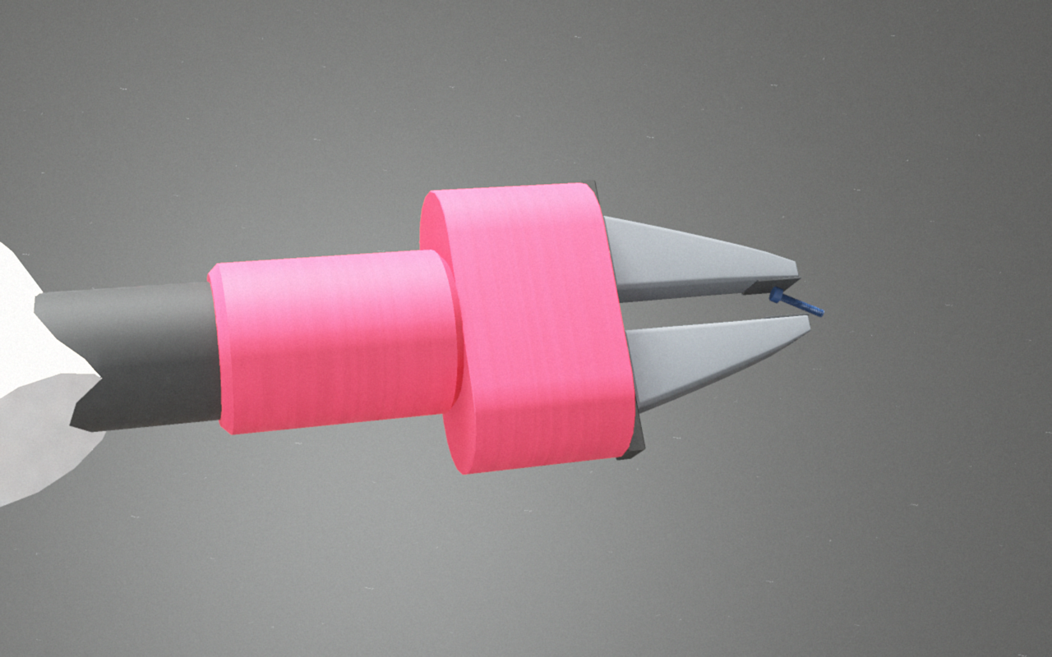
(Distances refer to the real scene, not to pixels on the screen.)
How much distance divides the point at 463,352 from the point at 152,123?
1.27 m

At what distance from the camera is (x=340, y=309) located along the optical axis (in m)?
0.41

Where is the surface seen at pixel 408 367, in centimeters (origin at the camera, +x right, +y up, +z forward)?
(-3.7, -1.2, 41.9)

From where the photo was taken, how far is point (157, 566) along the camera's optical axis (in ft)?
4.34

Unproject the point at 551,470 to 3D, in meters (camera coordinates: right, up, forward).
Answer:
(0.027, -0.145, 1.384)

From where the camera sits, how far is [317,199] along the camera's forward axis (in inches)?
60.86

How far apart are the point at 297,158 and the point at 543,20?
36.2cm

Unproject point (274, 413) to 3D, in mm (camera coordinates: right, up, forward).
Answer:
(-77, -26, 415)

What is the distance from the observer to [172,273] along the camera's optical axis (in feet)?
4.89

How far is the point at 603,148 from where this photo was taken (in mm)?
1591

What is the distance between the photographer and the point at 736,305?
4.878 feet

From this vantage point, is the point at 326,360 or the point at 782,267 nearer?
the point at 326,360

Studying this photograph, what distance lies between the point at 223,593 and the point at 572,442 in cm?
95.6

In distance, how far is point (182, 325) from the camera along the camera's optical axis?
40.5 cm

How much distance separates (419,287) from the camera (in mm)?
423

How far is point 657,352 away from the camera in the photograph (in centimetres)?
45.6

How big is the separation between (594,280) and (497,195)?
4.3 centimetres

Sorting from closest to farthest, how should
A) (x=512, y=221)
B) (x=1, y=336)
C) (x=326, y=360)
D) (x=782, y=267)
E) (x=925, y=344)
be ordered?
(x=1, y=336)
(x=326, y=360)
(x=512, y=221)
(x=782, y=267)
(x=925, y=344)

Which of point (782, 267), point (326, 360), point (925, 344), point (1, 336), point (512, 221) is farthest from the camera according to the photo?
point (925, 344)

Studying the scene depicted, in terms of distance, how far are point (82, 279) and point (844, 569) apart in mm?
867

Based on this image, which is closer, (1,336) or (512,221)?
(1,336)

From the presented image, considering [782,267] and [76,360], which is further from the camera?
[782,267]

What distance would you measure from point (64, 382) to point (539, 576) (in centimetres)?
97.8
